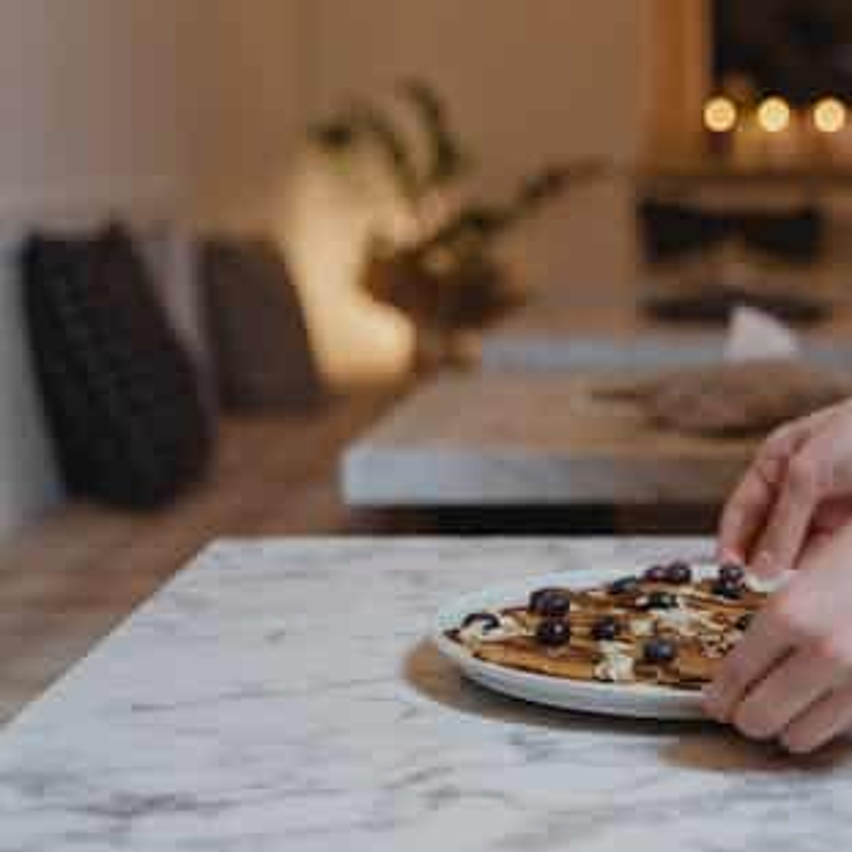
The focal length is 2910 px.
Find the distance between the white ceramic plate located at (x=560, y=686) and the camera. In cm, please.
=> 184.1 centimeters.
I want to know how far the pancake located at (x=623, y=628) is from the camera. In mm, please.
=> 1932 millimeters.
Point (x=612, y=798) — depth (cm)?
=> 175.3 centimeters.
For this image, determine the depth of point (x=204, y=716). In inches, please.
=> 73.7 inches.
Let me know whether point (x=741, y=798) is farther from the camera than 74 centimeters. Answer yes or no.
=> Yes.
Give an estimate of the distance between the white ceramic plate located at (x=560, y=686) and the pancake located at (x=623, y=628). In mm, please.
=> 103 millimeters.
